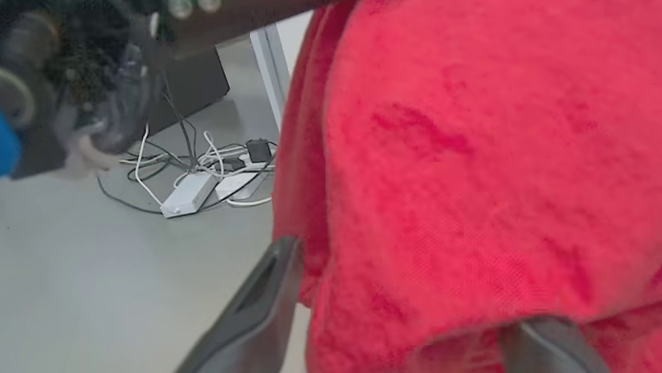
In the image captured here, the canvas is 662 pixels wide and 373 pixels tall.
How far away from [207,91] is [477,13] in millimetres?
2119

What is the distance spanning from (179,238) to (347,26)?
112.1cm

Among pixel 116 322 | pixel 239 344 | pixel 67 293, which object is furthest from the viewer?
pixel 67 293

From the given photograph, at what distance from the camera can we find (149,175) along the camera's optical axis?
1.53 m

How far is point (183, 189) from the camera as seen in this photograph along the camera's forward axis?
1.34m

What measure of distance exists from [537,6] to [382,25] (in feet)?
0.12

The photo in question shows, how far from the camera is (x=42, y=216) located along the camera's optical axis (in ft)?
4.88

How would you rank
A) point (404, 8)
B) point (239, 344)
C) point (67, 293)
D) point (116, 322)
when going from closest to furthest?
1. point (239, 344)
2. point (404, 8)
3. point (116, 322)
4. point (67, 293)

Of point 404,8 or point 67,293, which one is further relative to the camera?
point 67,293

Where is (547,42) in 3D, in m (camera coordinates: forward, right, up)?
(0.098, 0.047, 0.031)

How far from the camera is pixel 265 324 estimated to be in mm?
82

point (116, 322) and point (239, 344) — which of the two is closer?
point (239, 344)

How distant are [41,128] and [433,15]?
0.09 metres

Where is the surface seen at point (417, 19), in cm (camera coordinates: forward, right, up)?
(10.8, 2.0, 3.8)

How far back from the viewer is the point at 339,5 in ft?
0.39

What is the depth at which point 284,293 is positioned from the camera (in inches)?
3.57

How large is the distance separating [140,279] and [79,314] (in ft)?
0.42

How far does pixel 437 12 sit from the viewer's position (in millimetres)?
108

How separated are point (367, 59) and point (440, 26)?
1.9 centimetres

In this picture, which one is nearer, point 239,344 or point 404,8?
point 239,344

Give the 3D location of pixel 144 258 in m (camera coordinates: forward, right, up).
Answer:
(1.119, -0.422, -0.166)

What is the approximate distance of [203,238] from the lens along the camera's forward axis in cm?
113.6

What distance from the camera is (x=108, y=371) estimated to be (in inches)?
31.92
